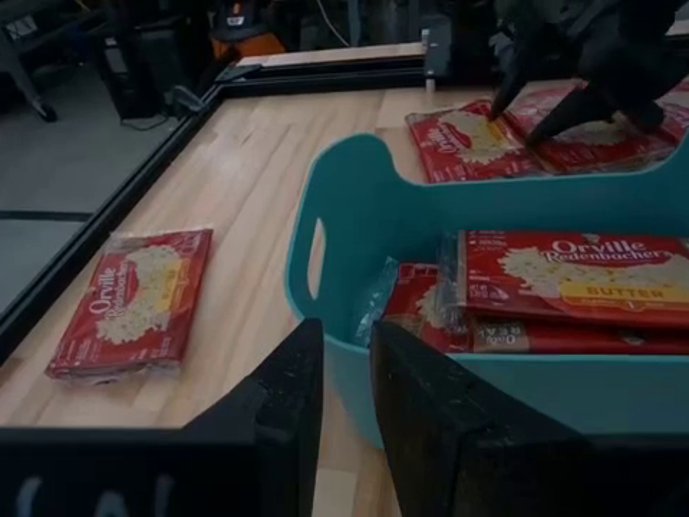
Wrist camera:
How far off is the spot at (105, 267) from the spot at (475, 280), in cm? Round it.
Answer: 31
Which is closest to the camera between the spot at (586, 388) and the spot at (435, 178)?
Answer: spot at (586, 388)
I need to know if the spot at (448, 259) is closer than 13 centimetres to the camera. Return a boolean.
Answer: False
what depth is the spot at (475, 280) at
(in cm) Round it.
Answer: 28
